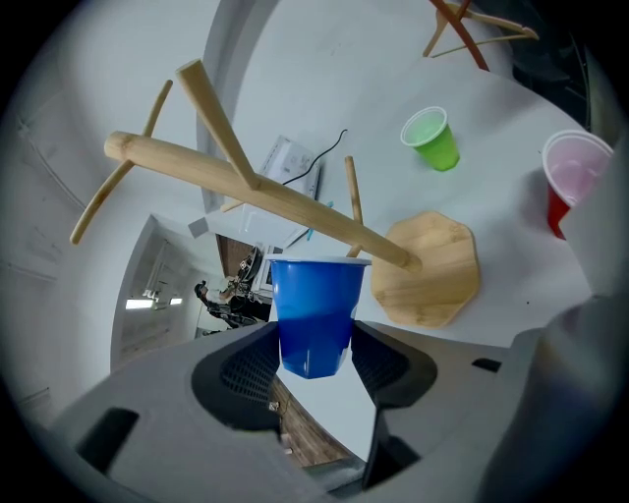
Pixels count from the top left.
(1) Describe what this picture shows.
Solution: A gripper holds a blue cup near a wooden stand with peg-like branches on a white table, with a green cup and a red cup nearby and a person in the background.
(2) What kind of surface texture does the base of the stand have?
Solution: It has a light wood grain with visible bands.
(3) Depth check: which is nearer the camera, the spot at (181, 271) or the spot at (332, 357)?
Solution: spot at (332, 357)
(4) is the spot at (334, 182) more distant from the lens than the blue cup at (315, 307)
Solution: Yes
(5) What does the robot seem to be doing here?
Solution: It seems to be moving a cup held in its gripper, perhaps to hang it on the wooden rack.
